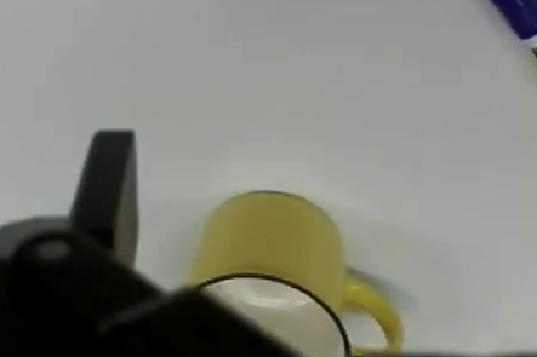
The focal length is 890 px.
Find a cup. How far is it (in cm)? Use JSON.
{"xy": [270, 268], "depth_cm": 44.6}
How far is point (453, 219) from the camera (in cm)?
50.9
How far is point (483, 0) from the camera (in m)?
0.45
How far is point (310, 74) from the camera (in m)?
0.48
